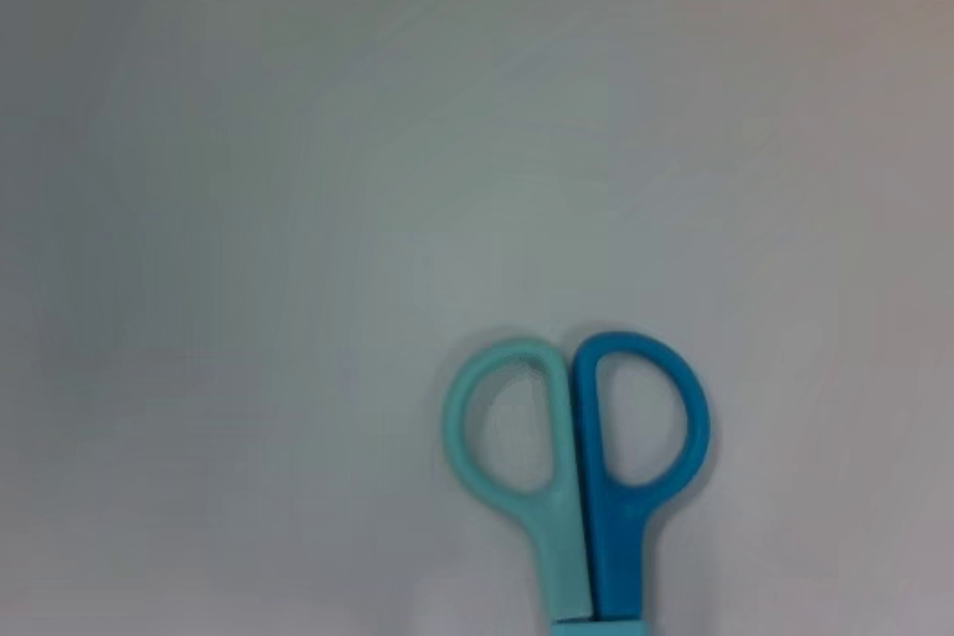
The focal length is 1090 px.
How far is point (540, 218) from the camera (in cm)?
22.9
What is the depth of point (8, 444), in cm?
22.1
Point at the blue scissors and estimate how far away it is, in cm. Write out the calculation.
Pixel: (583, 523)
Opposite edges: (462, 483), (686, 483)
Apparent span = 686 - 462 = 224 px
Real span: about 4.4 cm
Depth = focal length * real span / apparent span = 1090 * 4.4 / 224 = 21.4 cm
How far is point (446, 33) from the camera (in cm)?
23.8
